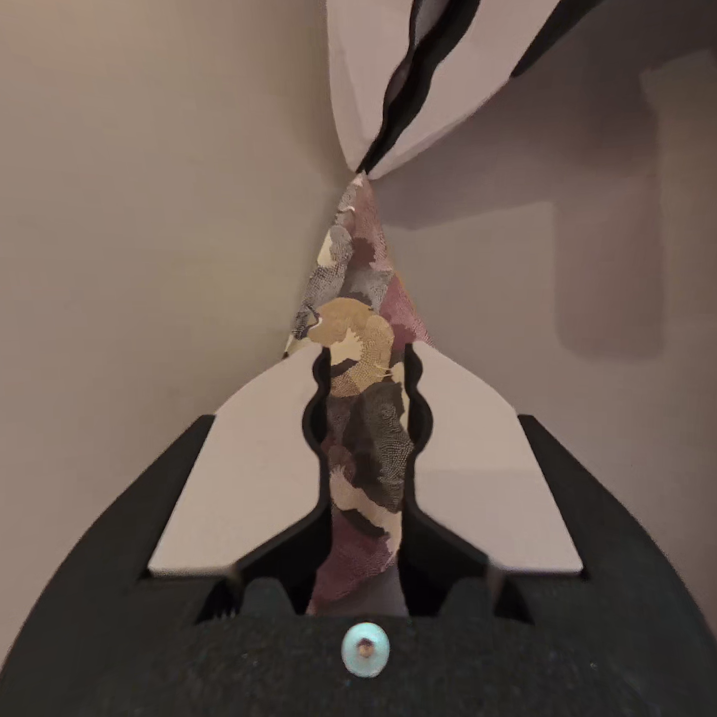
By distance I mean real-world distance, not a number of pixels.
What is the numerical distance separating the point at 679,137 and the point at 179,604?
260 millimetres

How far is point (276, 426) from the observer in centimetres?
9.0

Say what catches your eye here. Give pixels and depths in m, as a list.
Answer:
- pale table (81,212): 0.170 m
- patterned paper (362,314): 0.161 m

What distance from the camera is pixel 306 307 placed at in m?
0.16

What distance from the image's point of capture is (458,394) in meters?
0.10

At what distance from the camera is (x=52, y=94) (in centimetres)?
17.5

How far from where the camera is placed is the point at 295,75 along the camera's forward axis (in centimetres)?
18.1

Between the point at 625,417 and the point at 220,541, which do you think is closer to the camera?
the point at 220,541

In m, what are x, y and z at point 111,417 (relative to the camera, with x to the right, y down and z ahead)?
(-0.098, 0.024, 0.160)

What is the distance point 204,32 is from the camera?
182mm

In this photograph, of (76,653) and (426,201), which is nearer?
(76,653)

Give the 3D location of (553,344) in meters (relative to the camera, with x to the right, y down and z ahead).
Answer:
(0.086, -0.006, 0.171)

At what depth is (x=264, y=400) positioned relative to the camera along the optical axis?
99 mm

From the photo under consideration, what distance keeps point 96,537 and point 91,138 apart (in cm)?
17.6

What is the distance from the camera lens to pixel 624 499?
16.3 centimetres

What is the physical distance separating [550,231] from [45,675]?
0.669 feet

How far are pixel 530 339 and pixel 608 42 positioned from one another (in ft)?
0.49
